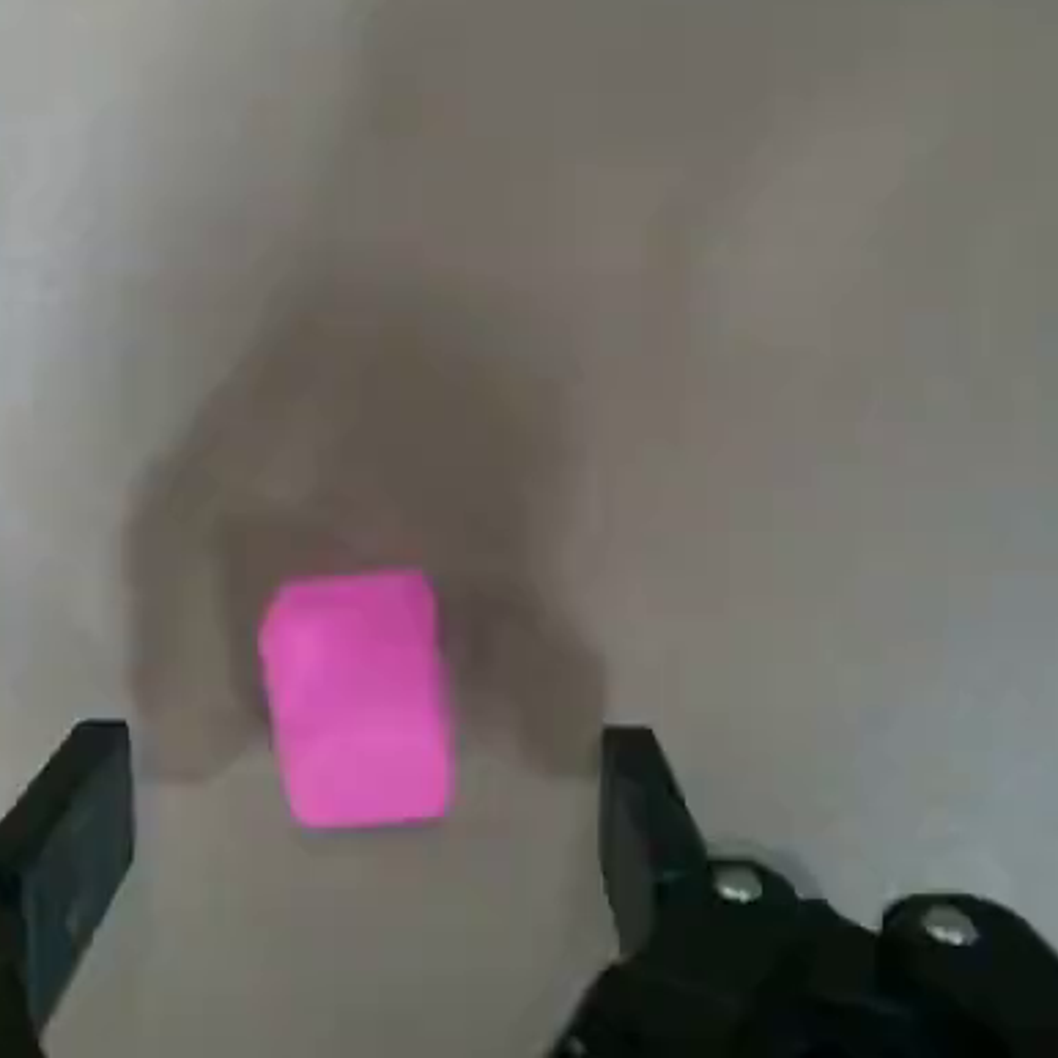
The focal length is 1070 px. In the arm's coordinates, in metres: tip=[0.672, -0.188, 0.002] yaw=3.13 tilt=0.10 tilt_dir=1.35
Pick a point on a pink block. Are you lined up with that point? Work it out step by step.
Pink block: at (357, 700)
Going straight down, the gripper lands at: (370, 760)
Error right in the picture ≈ 0.000 m
Error up in the picture ≈ 0.016 m
Picture right, in the arm's axes = (cos(yaw), sin(yaw)) = (cos(3.13), sin(3.13)) = (-1.000, 0.012)
Picture up, in the arm's axes = (-sin(yaw), cos(yaw)) = (-0.012, -1.000)
Move = error right × picture right + error up × picture up = 0.000 × (-1.000, 0.012) + 0.016 × (-0.012, -1.000) = (0.000, -0.016) m
Target = tip + move = (0.672, -0.188) + (0.000, -0.016) = (0.672, -0.204) m
Distance to move = √(0.000² + (-0.016)²) = 0.016 m
Lined up (within 0.02 m)? 0.016 < 0.02, so yes
